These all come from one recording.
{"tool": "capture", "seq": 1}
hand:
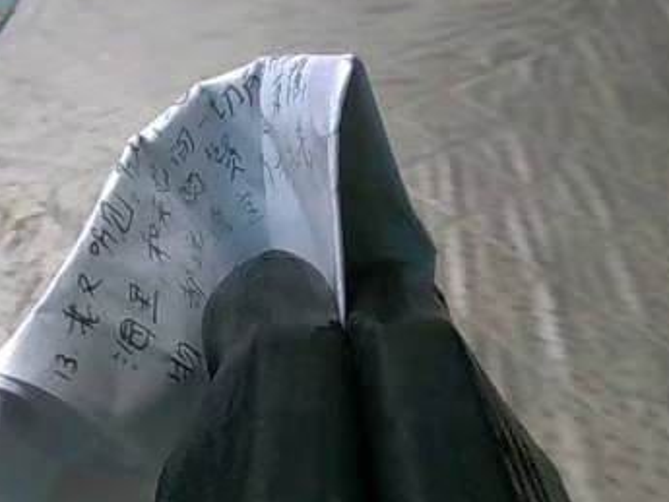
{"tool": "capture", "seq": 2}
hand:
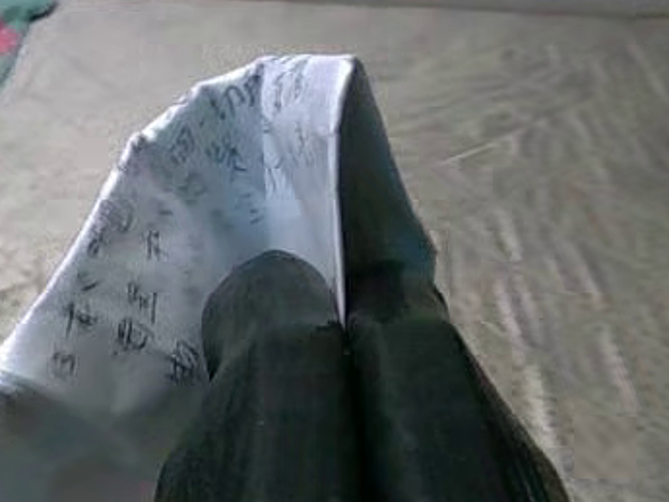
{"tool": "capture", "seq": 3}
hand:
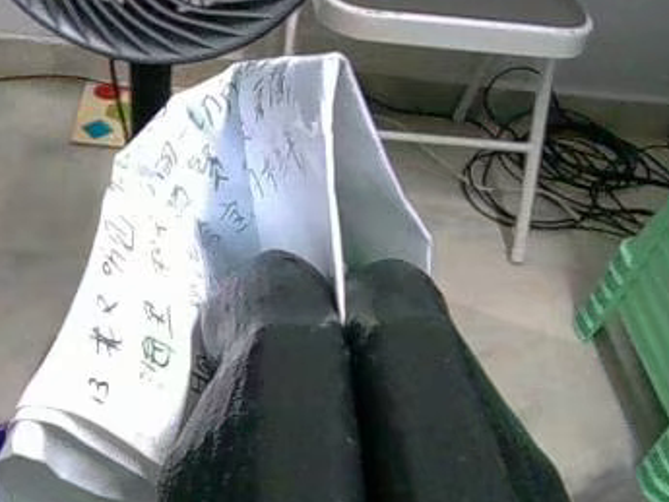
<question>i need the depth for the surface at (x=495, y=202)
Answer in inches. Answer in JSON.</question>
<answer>{"result_in": 53.6}</answer>
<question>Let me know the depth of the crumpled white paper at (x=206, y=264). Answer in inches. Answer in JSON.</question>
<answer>{"result_in": 4.6}</answer>
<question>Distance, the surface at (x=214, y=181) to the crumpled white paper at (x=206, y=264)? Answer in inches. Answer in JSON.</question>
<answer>{"result_in": 0.5}</answer>
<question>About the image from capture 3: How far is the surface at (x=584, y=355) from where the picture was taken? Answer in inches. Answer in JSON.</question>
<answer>{"result_in": 45.2}</answer>
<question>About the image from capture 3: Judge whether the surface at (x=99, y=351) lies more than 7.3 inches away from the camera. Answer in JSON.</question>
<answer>{"result": false}</answer>
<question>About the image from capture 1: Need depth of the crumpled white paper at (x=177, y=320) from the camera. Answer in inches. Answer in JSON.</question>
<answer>{"result_in": 4.0}</answer>
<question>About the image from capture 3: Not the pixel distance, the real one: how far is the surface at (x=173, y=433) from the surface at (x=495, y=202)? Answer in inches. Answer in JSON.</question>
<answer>{"result_in": 51.3}</answer>
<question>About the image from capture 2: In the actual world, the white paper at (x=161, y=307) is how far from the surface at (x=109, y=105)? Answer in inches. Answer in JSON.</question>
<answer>{"result_in": 38.5}</answer>
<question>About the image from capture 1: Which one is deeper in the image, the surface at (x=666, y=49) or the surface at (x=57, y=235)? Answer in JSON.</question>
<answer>{"result": "surface at (x=666, y=49)"}</answer>
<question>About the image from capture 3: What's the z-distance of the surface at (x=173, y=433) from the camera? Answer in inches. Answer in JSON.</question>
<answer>{"result_in": 3.8}</answer>
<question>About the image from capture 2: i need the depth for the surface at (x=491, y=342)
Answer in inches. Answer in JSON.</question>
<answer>{"result_in": 27.3}</answer>
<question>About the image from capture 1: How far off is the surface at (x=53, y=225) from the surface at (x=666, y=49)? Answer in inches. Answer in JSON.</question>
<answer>{"result_in": 30.8}</answer>
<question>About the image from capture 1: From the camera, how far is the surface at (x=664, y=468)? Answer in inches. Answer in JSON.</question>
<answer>{"result_in": 21.7}</answer>
